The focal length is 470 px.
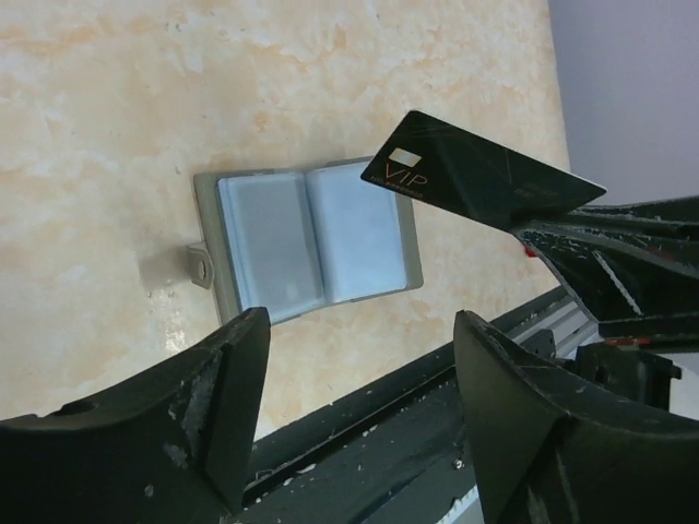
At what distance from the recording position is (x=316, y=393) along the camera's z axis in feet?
1.129

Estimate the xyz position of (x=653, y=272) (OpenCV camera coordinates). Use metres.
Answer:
(0.139, 0.005, 0.212)

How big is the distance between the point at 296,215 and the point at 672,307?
223mm

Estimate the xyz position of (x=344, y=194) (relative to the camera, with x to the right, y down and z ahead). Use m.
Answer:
(-0.003, -0.048, 0.335)

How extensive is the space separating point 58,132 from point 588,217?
0.849 feet

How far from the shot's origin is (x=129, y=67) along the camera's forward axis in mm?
266

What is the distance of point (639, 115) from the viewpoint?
0.643m

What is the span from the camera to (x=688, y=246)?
19.2cm

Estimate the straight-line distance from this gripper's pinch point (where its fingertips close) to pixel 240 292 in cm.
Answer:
16.3

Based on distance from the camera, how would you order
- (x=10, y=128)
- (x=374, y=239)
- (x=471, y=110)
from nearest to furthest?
(x=10, y=128) → (x=374, y=239) → (x=471, y=110)

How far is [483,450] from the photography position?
11.1cm

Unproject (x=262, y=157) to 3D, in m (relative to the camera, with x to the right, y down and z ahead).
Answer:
(-0.059, -0.071, 0.323)

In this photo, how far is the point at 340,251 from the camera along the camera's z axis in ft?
1.106

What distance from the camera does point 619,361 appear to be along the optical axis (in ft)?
1.379

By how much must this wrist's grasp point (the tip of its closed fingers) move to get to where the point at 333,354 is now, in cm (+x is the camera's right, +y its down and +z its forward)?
(-1.5, 5.0, 20.7)

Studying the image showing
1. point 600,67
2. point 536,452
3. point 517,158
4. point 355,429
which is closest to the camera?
point 536,452

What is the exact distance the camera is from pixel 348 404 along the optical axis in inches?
14.40

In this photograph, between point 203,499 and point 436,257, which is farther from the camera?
point 436,257

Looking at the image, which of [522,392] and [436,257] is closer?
[522,392]

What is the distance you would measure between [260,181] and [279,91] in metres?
0.075

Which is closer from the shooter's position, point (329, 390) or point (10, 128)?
point (10, 128)

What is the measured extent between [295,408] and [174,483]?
10.38 inches

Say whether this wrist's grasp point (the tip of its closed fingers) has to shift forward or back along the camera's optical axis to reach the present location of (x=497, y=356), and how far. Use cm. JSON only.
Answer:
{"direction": "back", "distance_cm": 4.8}

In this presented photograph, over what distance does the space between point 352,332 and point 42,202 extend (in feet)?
0.730

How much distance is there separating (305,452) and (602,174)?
0.603 meters

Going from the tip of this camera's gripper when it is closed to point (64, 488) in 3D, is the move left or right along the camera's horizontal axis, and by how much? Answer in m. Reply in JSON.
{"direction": "left", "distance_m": 0.035}

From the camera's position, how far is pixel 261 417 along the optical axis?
12.27 inches
